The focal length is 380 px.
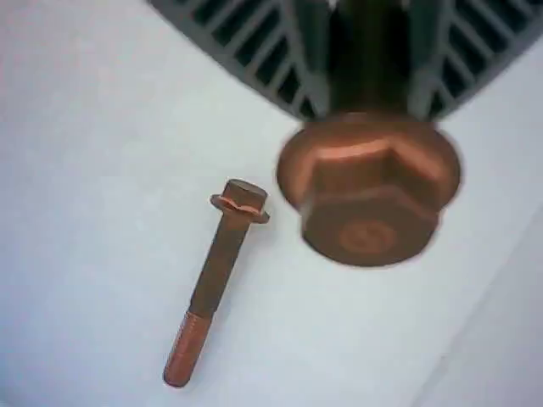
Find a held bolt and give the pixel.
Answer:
[372,190]

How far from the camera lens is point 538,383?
25.8 centimetres
